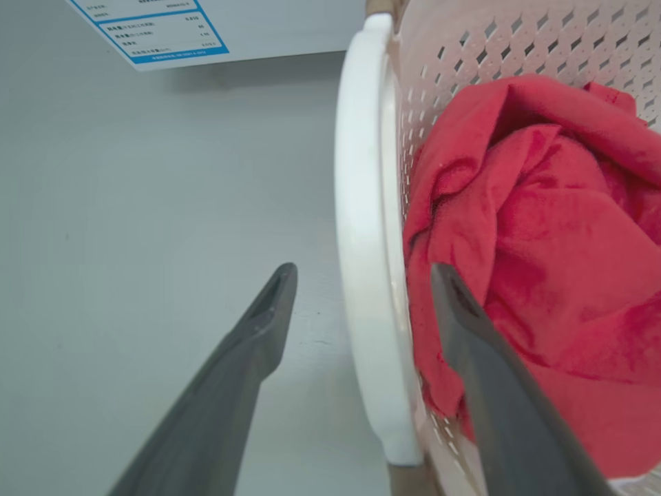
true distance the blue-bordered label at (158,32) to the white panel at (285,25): 9.0 cm
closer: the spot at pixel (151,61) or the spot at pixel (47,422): The spot at pixel (47,422)
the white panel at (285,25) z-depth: 24.3 cm
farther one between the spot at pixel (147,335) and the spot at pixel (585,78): The spot at pixel (147,335)
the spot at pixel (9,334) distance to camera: 24.5 cm
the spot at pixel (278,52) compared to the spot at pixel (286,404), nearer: The spot at pixel (286,404)
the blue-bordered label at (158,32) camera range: 24.9 cm
